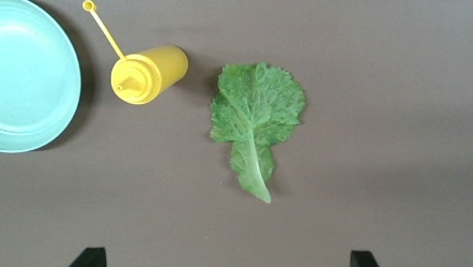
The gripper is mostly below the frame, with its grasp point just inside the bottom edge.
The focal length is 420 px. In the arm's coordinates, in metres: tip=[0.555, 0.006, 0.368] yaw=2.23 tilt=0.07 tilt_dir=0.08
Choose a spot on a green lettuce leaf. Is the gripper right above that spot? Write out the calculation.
Green lettuce leaf: pixel (258, 106)
Going straight down, the gripper lands at: (258, 108)
Error right in the image ≈ 0.000 m
Error up in the image ≈ 0.001 m
Image right, in the arm's axes = (cos(yaw), sin(yaw)) = (cos(2.23), sin(2.23)) = (-0.612, 0.790)
Image up, in the arm's axes = (-sin(yaw), cos(yaw)) = (-0.790, -0.612)
Move = error right × image right + error up × image up = 0.000 × (-0.612, 0.790) + 0.001 × (-0.790, -0.612) = (-0.001, -0.001) m
Target = tip + move = (0.555, 0.006) + (-0.001, -0.001) = (0.554, 0.005) m
Distance to move = √((-0.001)² + (-0.001)²) = 0.001 m
Lined up (within 0.02 m)? 0.001 < 0.02, so yes
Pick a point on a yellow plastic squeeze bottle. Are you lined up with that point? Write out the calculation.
Yellow plastic squeeze bottle: pixel (143, 74)
Going straight down, the gripper lands at: (258, 108)
Error right in the image ≈ -0.099 m
Error up in the image ≈ 0.054 m
Image right, in the arm's axes = (cos(yaw), sin(yaw)) = (cos(2.23), sin(2.23)) = (-0.612, 0.790)
Image up, in the arm's axes = (-sin(yaw), cos(yaw)) = (-0.790, -0.612)
Move = error right × image right + error up × image up = -0.099 × (-0.612, 0.790) + 0.054 × (-0.790, -0.612) = (0.018, -0.111) m
Target = tip + move = (0.555, 0.006) + (0.018, -0.111) = (0.573, -0.105) m
Distance to move = √(0.018² + (-0.111)²) = 0.112 m
Lined up (within 0.02 m)? 0.112 ≥ 0.02, so no
